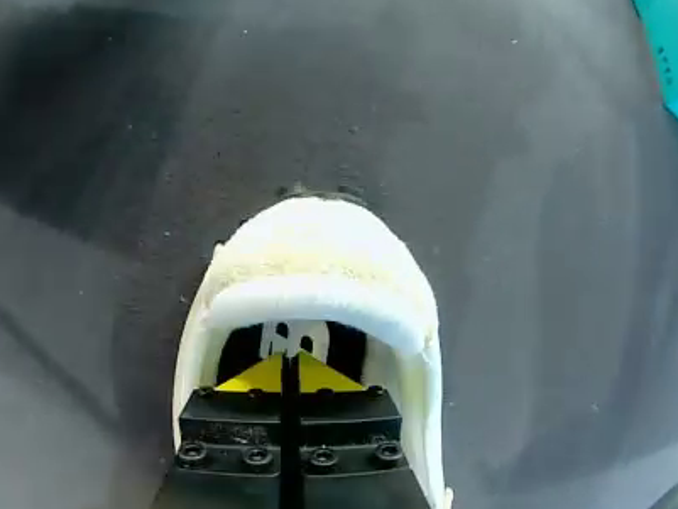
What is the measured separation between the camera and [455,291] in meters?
0.187

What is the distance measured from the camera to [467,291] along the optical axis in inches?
7.41

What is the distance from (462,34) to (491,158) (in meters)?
0.088

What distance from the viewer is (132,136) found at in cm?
16.7

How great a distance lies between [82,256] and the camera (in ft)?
0.529

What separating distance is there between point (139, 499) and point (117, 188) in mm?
196

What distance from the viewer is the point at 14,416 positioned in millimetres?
148

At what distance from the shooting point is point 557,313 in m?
0.197

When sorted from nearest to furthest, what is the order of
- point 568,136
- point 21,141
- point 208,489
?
point 208,489
point 21,141
point 568,136

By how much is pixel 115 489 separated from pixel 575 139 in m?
0.387

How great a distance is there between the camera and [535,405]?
194mm

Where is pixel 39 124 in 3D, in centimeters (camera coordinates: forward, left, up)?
(15.8, 19.2, 8.1)

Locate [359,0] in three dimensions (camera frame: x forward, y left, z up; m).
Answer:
(0.187, -0.018, 0.161)

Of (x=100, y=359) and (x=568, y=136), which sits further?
(x=568, y=136)

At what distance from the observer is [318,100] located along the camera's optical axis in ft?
0.593

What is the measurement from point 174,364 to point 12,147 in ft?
0.601

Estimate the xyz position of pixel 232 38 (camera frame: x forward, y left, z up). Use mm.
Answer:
(176, 60, 128)

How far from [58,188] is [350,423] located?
7.98 inches

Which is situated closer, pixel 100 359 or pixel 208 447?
pixel 208 447

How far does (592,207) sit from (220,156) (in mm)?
245

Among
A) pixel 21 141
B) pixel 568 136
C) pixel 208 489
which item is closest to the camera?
pixel 208 489

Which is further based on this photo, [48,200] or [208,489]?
[48,200]

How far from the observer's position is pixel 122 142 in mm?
166
